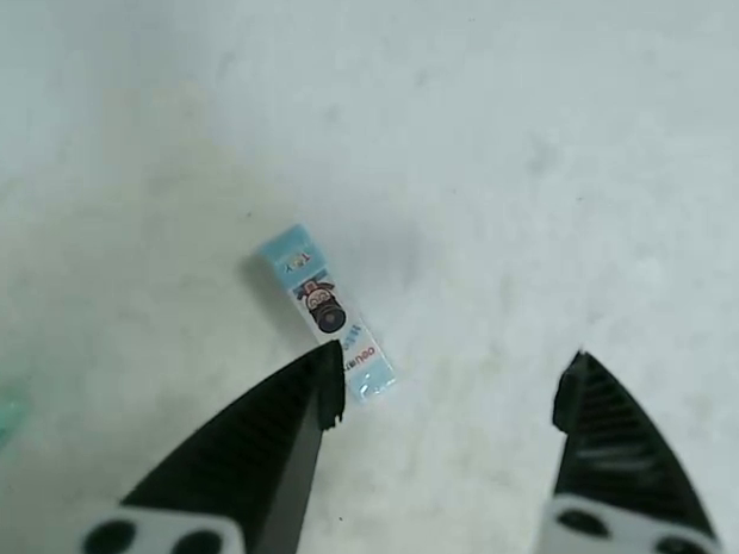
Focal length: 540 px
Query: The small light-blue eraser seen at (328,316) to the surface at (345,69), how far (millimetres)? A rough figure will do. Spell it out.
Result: Ninety-four millimetres.
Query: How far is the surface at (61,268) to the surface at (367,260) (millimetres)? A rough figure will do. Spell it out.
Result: One hundred seven millimetres.
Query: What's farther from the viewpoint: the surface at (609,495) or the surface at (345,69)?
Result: The surface at (345,69).
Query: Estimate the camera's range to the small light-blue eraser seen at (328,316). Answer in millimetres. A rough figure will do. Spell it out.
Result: One hundred seventy-one millimetres.
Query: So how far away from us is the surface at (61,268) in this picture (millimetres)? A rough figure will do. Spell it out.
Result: One hundred ninety-two millimetres.
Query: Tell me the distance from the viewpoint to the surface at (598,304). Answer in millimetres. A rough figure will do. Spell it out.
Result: One hundred eighty-seven millimetres.
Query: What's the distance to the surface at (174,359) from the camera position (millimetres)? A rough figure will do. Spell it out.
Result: One hundred eighty-seven millimetres.
